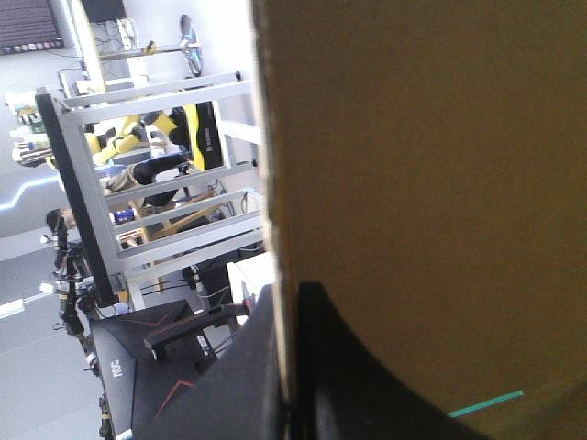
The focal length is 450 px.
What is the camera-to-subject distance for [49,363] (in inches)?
140.27

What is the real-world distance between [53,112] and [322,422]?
2031mm

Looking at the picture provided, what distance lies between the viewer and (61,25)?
5.049 meters

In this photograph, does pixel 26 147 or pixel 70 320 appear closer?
pixel 70 320

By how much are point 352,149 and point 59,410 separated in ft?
12.295

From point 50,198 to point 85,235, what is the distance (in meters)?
3.601

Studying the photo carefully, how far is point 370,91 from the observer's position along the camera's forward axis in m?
0.151

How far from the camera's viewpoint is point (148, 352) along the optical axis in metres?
1.735

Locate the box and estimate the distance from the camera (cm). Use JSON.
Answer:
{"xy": [421, 165], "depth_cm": 16.0}

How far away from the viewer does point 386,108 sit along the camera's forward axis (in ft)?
0.502

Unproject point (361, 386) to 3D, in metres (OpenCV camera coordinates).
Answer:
(0.011, 0.030, 0.071)

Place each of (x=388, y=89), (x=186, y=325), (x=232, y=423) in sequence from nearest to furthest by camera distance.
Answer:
(x=232, y=423), (x=388, y=89), (x=186, y=325)

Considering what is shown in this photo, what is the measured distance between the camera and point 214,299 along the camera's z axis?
8.886 ft

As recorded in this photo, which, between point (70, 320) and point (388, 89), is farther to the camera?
point (70, 320)

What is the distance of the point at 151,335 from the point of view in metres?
1.659

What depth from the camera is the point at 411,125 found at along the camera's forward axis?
0.512ft

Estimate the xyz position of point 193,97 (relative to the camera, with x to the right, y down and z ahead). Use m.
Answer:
(-0.462, -0.481, 2.177)

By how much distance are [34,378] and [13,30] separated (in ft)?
11.629
